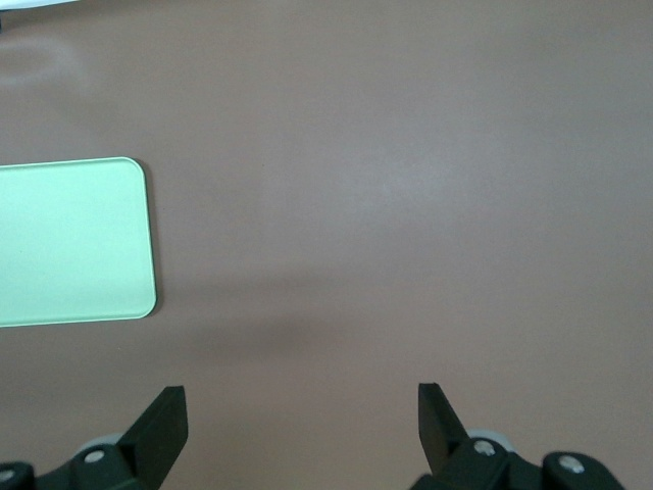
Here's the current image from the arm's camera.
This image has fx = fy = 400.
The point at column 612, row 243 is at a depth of 63.5 cm.
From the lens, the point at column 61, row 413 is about 67.5 cm away.
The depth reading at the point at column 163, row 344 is 66.3 cm.
